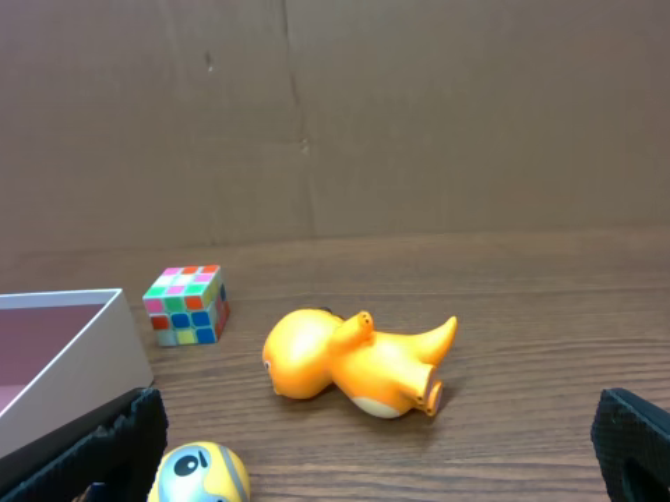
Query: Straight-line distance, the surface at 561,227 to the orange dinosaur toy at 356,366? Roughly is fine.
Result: 43 centimeters
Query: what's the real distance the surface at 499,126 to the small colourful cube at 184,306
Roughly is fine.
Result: 42 centimeters
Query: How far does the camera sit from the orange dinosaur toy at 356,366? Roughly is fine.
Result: 31 centimeters
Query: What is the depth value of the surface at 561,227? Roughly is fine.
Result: 60 centimeters
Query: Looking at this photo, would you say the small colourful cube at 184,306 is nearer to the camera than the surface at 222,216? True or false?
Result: True
